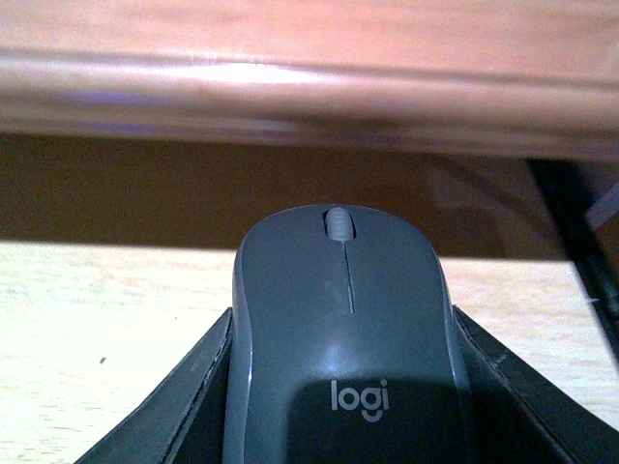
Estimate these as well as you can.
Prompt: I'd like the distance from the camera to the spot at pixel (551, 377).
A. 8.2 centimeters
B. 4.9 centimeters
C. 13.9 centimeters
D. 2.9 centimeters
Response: C.

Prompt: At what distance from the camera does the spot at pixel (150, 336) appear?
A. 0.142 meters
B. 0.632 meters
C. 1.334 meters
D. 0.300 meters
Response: A.

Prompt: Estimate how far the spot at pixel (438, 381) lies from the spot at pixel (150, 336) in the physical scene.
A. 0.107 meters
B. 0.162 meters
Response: A.

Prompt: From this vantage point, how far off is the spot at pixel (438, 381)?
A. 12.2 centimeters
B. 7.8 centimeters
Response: B.

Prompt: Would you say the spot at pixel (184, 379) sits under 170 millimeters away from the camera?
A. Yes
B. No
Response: A.

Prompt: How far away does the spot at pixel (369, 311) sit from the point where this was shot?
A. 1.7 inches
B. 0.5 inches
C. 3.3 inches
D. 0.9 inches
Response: C.

